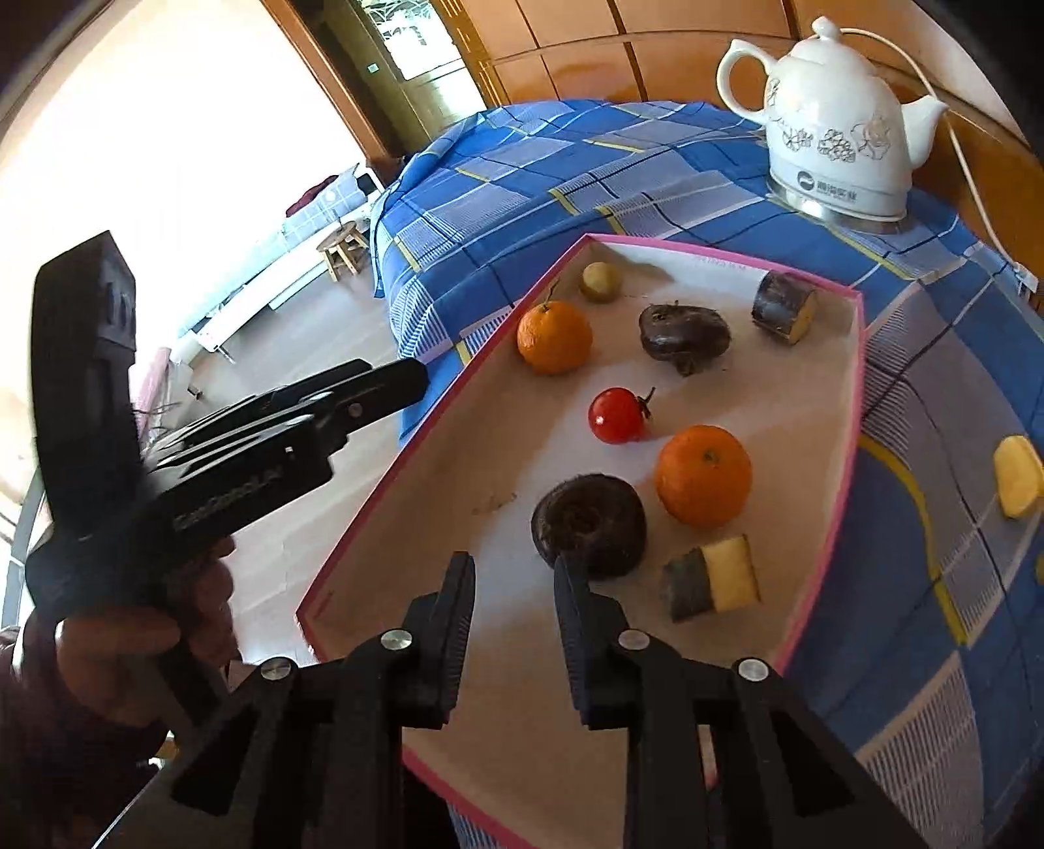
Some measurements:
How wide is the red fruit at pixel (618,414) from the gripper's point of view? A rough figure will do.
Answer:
3 cm
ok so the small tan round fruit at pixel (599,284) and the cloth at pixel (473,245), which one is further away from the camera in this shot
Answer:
the cloth
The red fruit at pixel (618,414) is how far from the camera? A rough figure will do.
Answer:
17 cm
